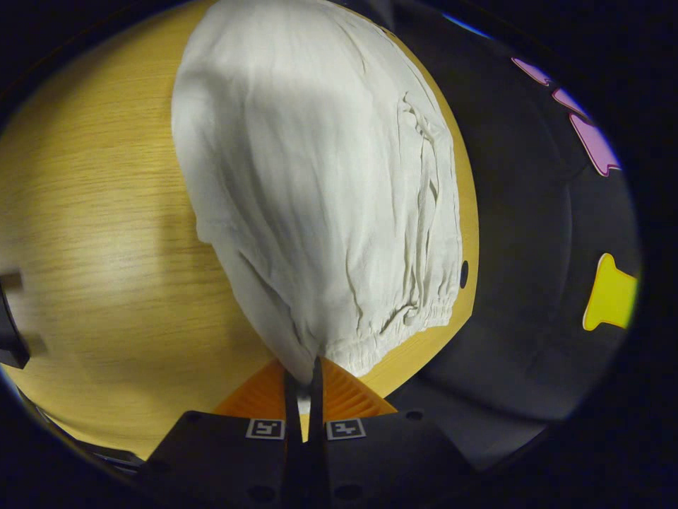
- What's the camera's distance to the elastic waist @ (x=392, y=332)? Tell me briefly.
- It's roughly 197 millimetres from the lens.
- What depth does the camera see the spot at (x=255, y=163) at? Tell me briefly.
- It's roughly 102 millimetres from the lens.
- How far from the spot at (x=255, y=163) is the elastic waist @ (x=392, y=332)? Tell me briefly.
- ~190 millimetres
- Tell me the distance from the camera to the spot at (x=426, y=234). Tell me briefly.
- Close to 223 millimetres.
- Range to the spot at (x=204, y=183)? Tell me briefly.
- About 87 millimetres.
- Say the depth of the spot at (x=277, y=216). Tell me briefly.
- About 113 millimetres.
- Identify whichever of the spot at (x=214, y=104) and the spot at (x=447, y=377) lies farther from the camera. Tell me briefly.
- Probably the spot at (x=447, y=377).
